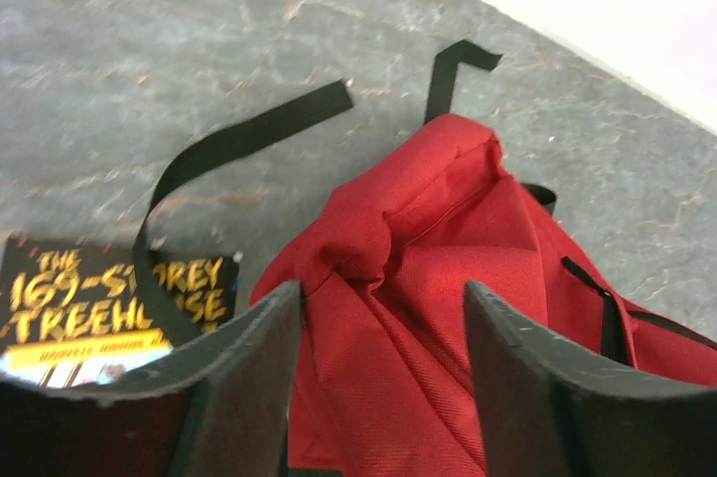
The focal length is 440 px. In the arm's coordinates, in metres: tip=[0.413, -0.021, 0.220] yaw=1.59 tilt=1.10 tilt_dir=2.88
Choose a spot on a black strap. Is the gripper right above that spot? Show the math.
Black strap: at (227, 154)
Going straight down, the gripper lands at: (257, 297)
Gap right in the image ≈ -0.027 m
Gap up in the image ≈ 0.108 m
Image right, in the arm's axes = (cos(yaw), sin(yaw)) = (cos(1.59), sin(1.59)) = (-0.019, 1.000)
Image up, in the arm's axes = (-sin(yaw), cos(yaw)) = (-1.000, -0.019)
Move = gap right * image right + gap up * image up = -0.027 * (-0.019, 1.000) + 0.108 * (-1.000, -0.019) = (-0.107, -0.029) m
Target = tip + move = (0.413, -0.021) + (-0.107, -0.029) = (0.306, -0.050) m
Length of the move = sqrt((-0.107)^2 + (-0.029)^2) = 0.111 m
Lined up (within 0.02 m)? 0.111 >= 0.02, so no
